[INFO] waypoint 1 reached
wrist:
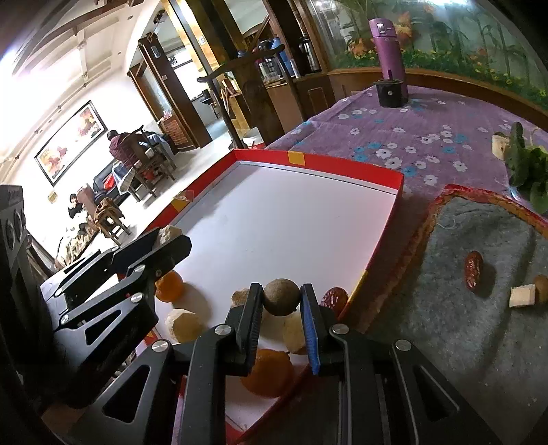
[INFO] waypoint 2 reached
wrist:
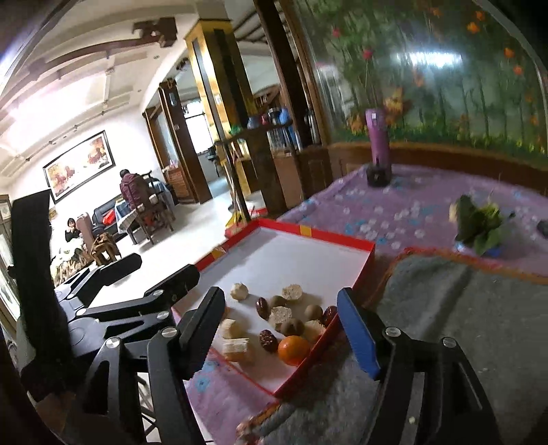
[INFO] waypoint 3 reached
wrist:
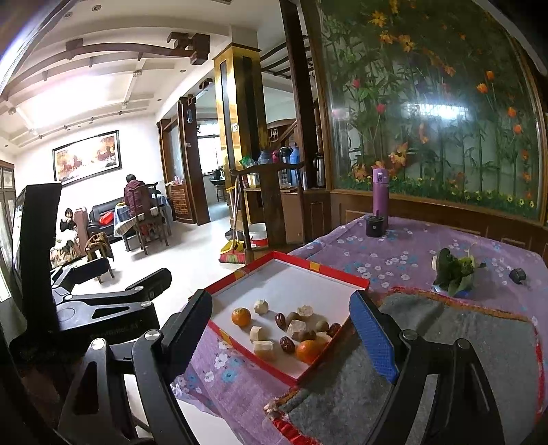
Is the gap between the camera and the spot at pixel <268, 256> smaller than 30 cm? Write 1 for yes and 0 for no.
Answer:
0
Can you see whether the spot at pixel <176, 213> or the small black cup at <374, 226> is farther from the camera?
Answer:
spot at pixel <176, 213>
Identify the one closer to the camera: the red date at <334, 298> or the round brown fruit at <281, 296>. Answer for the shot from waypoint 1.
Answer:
round brown fruit
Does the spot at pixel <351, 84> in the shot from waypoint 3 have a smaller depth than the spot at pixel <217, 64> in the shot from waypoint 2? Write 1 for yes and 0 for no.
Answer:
1
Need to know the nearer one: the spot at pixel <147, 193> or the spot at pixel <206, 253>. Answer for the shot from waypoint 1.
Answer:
spot at pixel <206, 253>
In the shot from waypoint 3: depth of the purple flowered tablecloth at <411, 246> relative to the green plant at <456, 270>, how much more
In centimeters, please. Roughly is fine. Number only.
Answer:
23
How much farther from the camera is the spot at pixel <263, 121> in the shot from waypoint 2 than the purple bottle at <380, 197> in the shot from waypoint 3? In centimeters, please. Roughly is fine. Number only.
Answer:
120
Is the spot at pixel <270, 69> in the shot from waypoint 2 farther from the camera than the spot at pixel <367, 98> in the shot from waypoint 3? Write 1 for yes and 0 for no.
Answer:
1
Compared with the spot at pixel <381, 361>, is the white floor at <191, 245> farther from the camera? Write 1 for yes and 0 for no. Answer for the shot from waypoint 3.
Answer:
1
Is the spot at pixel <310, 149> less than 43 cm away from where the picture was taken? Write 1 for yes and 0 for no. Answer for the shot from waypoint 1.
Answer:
1
